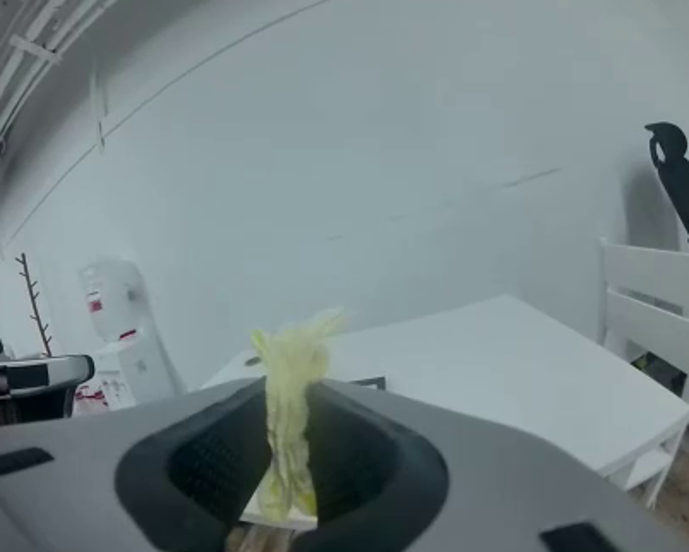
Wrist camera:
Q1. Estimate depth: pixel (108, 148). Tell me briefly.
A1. Maybe 105.6 centimetres.

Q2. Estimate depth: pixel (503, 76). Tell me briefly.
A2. Maybe 79.8 centimetres.

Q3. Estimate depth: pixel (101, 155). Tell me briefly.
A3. Maybe 106.9 centimetres.

